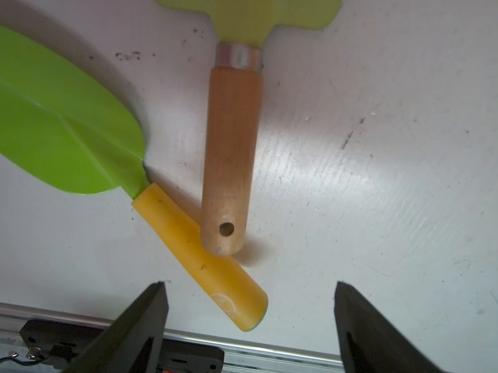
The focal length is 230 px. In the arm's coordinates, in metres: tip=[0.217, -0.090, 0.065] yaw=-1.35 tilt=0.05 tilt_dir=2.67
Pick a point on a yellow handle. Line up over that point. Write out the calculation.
Yellow handle: pixel (239, 296)
Spot straight below the gripper: (251, 208)
Gap right in the image ≈ -0.006 m
Gap up in the image ≈ -0.037 m
Image right, in the arm's axes = (cos(yaw), sin(yaw)) = (cos(-1.35), sin(-1.35)) = (0.219, -0.976)
Image up, in the arm's axes = (-sin(yaw), cos(yaw)) = (0.976, 0.219)
Move = gap right * image right + gap up * image up = -0.006 * (0.219, -0.976) + (-0.037) * (0.976, 0.219) = (-0.037, -0.002) m
Target = tip + move = (0.217, -0.090) + (-0.037, -0.002) = (0.180, -0.092) m
Length of the move = sqrt((-0.037)^2 + (-0.002)^2) = 0.037 m
Lined up already (within 0.02 m)? 0.037 >= 0.02, so no
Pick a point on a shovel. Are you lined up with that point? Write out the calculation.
Shovel: pixel (46, 115)
Spot straight below the gripper: (251, 208)
Gap right in the image ≈ -0.100 m
Gap up in the image ≈ 0.058 m
Image right, in the arm's axes = (cos(yaw), sin(yaw)) = (cos(-1.35), sin(-1.35)) = (0.219, -0.976)
Image up, in the arm's axes = (-sin(yaw), cos(yaw)) = (0.976, 0.219)
Move = gap right * image right + gap up * image up = -0.100 * (0.219, -0.976) + 0.058 * (0.976, 0.219) = (0.035, 0.110) m
Target = tip + move = (0.217, -0.090) + (0.035, 0.110) = (0.252, 0.020) m
Length of the move = sqrt(0.035^2 + 0.110^2) = 0.115 m
Lined up (within 0.02 m)? 0.115 >= 0.02, so no
